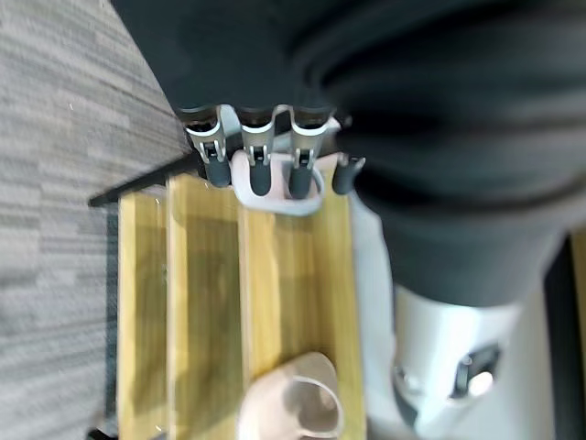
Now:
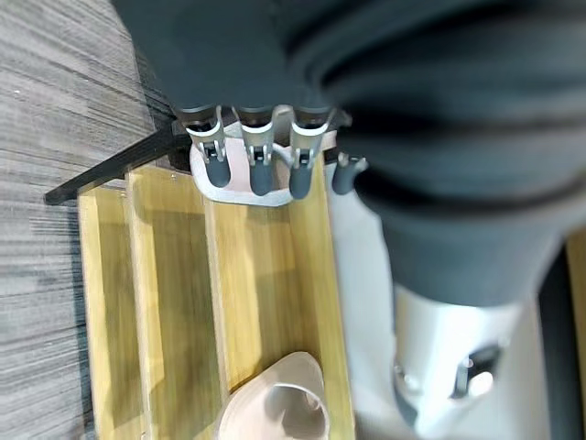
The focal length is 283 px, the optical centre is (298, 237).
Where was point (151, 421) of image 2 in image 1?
[173, 407]
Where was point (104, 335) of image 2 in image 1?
[133, 329]
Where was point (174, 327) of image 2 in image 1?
[200, 323]
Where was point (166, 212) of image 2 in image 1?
[198, 218]
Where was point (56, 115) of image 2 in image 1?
[102, 127]
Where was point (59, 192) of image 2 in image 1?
[102, 195]
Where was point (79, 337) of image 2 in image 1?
[108, 331]
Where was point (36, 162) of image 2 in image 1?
[83, 169]
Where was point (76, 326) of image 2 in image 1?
[107, 320]
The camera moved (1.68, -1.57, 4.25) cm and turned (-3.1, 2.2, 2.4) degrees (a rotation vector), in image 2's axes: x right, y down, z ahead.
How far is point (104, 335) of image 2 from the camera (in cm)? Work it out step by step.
Match in image 1: (133, 329)
Lens distortion: small
With the camera's turn undone = (133, 329) rotated by (3.1, -2.2, -2.4) degrees = (125, 321)
Parallax in x = 125 − 104 = 21 px
Pixels from centre = 125 − 298 = -173 px
Depth = (focal length × move right − pixels from centre × move ahead) ÷ parallax = (283 × 1.68 − (-173) × 4.25) ÷ 21 = (475.44 − (-735.25)) ÷ 21 = 1210.69 ÷ 21 = 57.7 cm
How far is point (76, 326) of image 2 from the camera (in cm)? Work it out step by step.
Match in image 1: (107, 320)
Lens distortion: small
With the camera's turn undone = (107, 320) rotated by (3.1, -2.2, -2.4) degrees = (97, 314)
Parallax in x = 97 − 76 = 21 px
Pixels from centre = 97 − 298 = -201 px
Depth = (focal length × move right − pixels from centre × move ahead) ÷ parallax = (283 × 1.68 − (-201) × 4.25) ÷ 21 = (475.44 − (-854.25)) ÷ 21 = 1329.69 ÷ 21 = 63.3 cm
